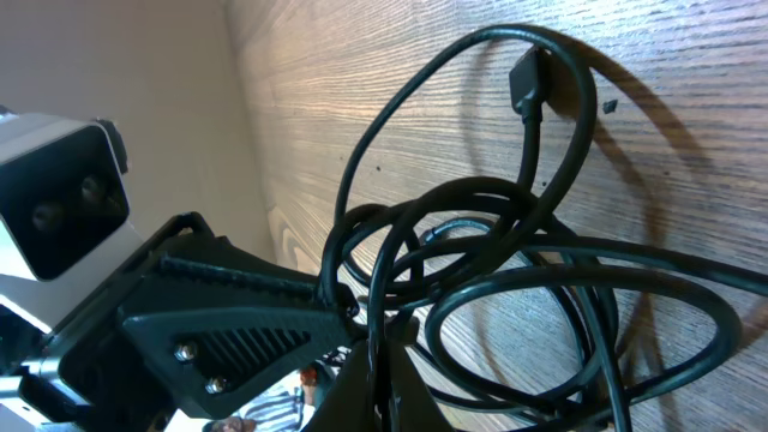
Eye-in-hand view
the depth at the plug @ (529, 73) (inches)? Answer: 5.7
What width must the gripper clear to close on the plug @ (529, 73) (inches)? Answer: 0.6
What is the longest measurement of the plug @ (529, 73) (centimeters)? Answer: 2.7
